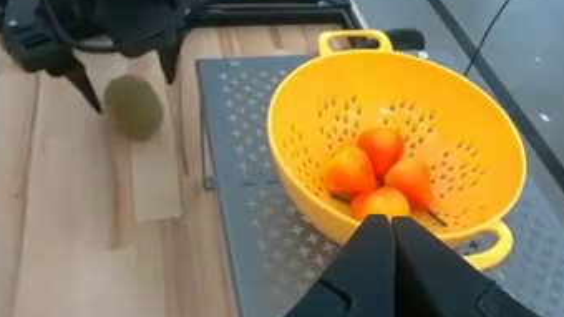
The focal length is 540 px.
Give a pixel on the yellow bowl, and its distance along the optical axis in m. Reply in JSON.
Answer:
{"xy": [470, 125], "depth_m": 0.345}

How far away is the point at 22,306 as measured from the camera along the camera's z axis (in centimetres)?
46.0

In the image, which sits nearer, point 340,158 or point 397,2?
point 340,158

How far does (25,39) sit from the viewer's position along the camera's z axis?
47.6 cm

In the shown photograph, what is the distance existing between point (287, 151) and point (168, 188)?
260 millimetres

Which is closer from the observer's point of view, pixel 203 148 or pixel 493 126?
pixel 493 126

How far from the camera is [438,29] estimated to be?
7.879ft

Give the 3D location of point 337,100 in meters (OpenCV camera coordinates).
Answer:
(0.039, -0.040, 0.366)

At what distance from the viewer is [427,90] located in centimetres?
36.2

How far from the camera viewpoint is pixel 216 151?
1.259 feet

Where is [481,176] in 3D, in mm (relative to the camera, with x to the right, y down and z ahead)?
(127, 12, 329)

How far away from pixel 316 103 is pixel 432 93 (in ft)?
0.266

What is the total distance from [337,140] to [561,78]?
2.212 meters

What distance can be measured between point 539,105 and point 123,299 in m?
2.014

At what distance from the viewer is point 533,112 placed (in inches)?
80.45

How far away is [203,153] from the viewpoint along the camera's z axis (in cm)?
58.6

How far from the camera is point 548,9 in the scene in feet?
8.612

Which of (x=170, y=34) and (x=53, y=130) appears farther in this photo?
(x=53, y=130)
